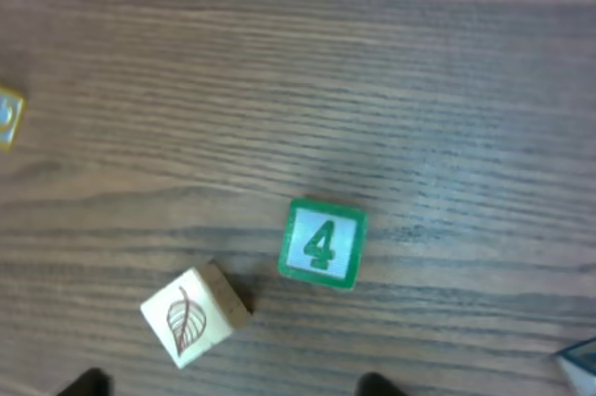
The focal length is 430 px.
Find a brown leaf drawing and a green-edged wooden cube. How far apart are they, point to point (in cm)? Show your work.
Brown leaf drawing: at (185, 314), depth ≈ 17.1 cm
Green-edged wooden cube: at (325, 226), depth ≈ 15.8 cm
Offset in the image plane ≈ 6.4 cm
Depth offset = 17.1 − 15.8 = 1.3 cm
Distance = √(offset in the image plane² + depth offset²) = √(6.4² + 1.3²) = 6.5 cm
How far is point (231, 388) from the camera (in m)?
0.198
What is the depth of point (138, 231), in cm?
21.0
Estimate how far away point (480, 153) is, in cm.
17.3
